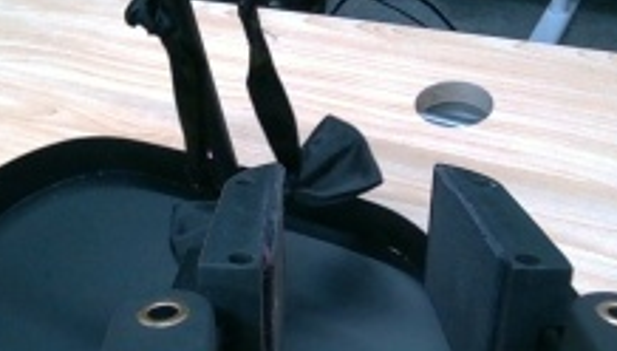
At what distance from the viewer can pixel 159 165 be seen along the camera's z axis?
368 millimetres

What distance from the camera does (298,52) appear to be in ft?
1.549

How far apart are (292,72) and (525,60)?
16.2cm

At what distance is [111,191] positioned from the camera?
0.379 m

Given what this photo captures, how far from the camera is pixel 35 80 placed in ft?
1.630

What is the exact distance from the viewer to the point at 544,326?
0.075 metres

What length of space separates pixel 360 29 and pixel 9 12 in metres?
0.352

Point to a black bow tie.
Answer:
[332,159]

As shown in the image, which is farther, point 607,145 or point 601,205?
point 607,145

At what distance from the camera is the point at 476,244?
0.084m

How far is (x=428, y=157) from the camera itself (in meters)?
0.368

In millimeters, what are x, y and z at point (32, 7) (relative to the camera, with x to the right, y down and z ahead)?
(-267, -163, 598)

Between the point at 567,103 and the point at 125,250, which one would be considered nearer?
the point at 125,250

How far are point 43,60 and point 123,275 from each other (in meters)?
0.271

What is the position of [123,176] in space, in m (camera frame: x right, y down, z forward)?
(-0.116, 0.001, 0.386)

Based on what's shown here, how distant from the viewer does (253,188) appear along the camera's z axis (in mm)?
98

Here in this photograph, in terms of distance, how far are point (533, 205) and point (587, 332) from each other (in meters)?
0.279

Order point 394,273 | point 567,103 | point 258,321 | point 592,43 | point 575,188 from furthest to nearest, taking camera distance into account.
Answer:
point 592,43 → point 567,103 → point 575,188 → point 394,273 → point 258,321
